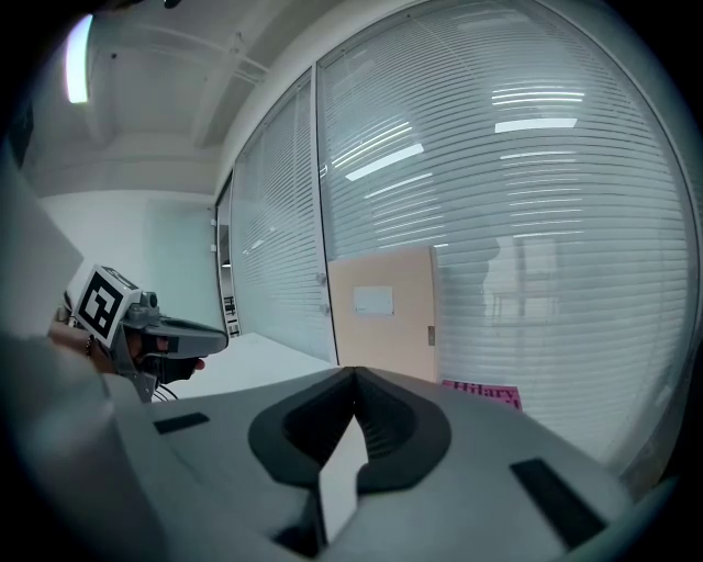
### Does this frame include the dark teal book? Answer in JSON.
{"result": false}

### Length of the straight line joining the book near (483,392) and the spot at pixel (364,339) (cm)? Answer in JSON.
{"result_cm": 27.7}

